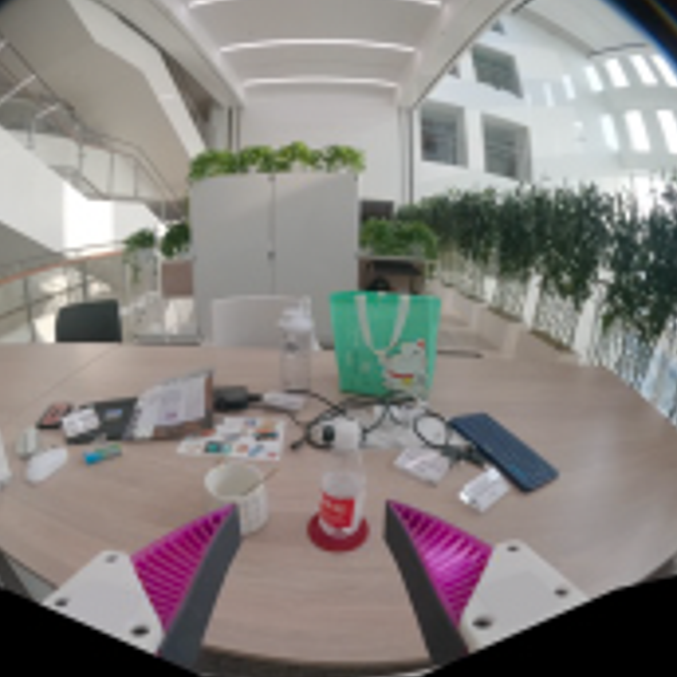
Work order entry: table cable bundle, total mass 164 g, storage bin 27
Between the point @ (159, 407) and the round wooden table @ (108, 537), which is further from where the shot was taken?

point @ (159, 407)

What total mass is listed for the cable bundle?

The listed total mass is 164 g.

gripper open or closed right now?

The gripper is open.

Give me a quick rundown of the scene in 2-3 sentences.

A cluttered wooden table stands in a bright, white indoor space with a tall cabinet and lots of green plants behind it. On the table are a bag, a cup, bottles, cables, papers and other small items. Two gripper fingers with magenta ribbed pads reach in from the bottom.

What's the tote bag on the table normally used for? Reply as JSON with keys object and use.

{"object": "tote bag", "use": "carrying shopping or personal items"}

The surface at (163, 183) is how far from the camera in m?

5.3

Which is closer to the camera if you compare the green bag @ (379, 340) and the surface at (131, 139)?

green bag @ (379, 340)

